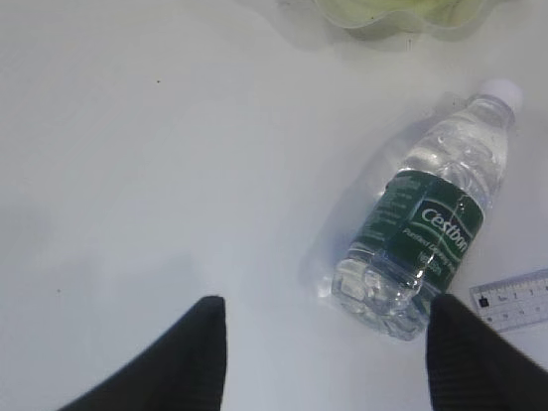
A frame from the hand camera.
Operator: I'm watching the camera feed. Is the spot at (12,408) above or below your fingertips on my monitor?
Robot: Below.
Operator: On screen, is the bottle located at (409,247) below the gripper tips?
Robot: No.
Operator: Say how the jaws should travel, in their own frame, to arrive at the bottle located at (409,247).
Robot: 1.8 inches to the right / 1.8 inches down / 5.3 inches forward.
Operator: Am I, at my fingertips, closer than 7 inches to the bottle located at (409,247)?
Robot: Yes.
